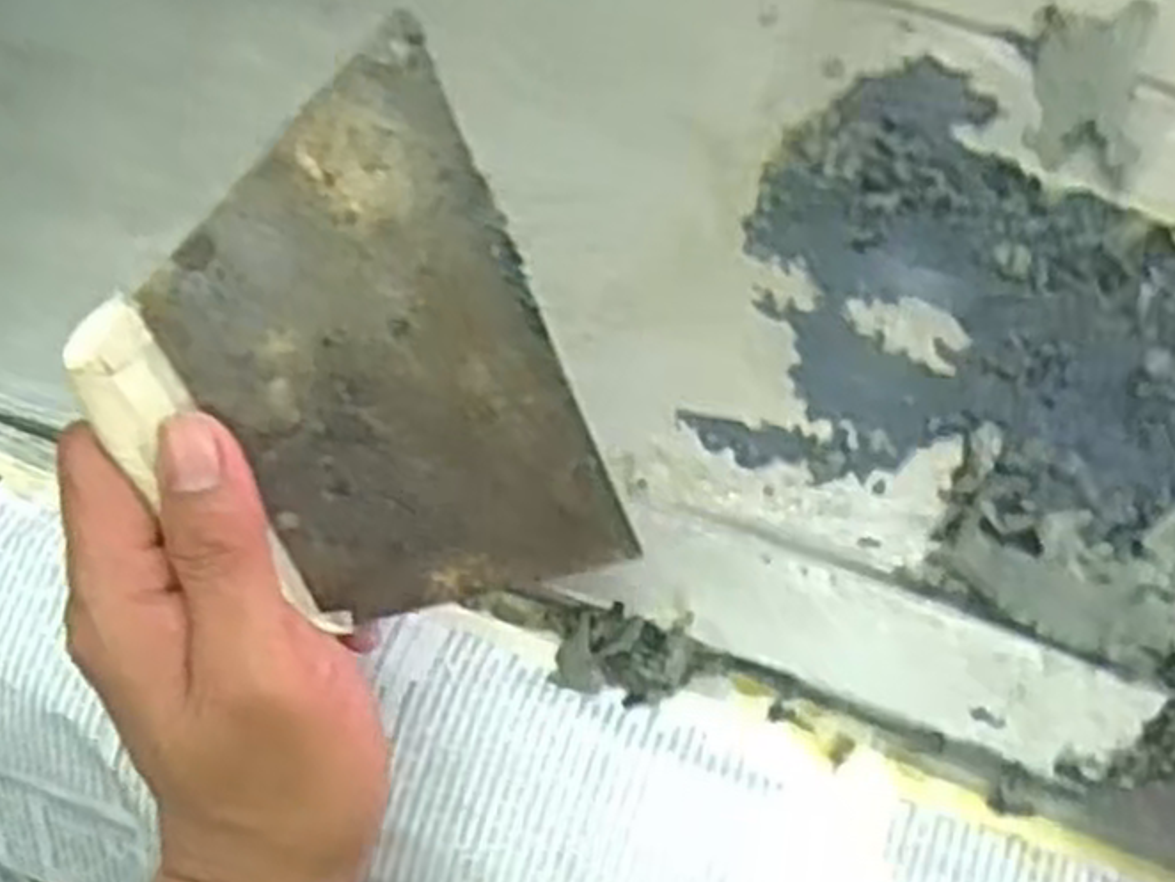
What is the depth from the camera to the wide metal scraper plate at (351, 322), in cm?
32.8
